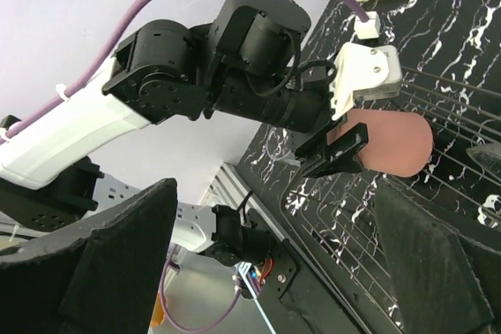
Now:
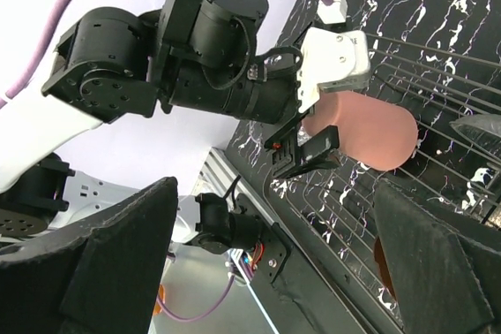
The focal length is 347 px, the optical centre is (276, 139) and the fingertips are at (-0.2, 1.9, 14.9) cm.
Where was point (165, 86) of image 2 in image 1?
[211, 92]
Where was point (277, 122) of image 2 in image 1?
[309, 131]
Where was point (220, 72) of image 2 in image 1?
[262, 81]
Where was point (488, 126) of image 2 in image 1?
out of view
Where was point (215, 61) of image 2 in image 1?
[260, 70]
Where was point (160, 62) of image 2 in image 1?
[211, 68]
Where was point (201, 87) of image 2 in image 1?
[244, 94]
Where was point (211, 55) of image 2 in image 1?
[257, 64]
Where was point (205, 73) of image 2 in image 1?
[249, 81]
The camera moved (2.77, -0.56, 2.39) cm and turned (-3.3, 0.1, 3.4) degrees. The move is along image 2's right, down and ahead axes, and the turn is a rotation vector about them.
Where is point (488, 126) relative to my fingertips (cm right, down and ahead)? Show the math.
Same point in image 1: out of view, so can't triangulate
Estimated depth ~ 24.5 cm
Right of the camera ~ 15.2 cm
Down from the camera ~ -0.9 cm
Offset = (right, down, depth) - fingertips = (15.2, -0.9, 24.5) - (-0.2, 1.9, 14.9) = (15.4, -2.8, 9.6) cm
Between the fingers? no
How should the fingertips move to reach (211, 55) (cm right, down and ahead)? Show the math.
Same point in image 1: (257, 64)
Lens distortion: small
With the camera's turn undone = (257, 64) rotated by (3.3, -0.1, -3.4) degrees = (251, 44)
Parallax in x = 251 - 211 = 40 px
Pixels from centre = 251 - 276 = -25 px
Depth = (focal length * move right - pixels from centre * move ahead) / parallax = (347 * 2.77 - (-25) * 2.39) / 40 = (961.19 - (-59.75)) / 40 = 1020.94 / 40 = 25.5 cm
Right of the camera = (x - centre x) * depth / focal length = (211 - 276) * 25.5 / 347 = -4.8 cm
Down from the camera = (y - centre y) * depth / focal length = (55 - 139) * 25.5 / 347 = -6.2 cm
Offset = (right, down, depth) - fingertips = (-4.8, -6.2, 25.5) - (-0.2, 1.9, 14.9) = (-4.6, -8.1, 10.6) cm
Between the fingers? no
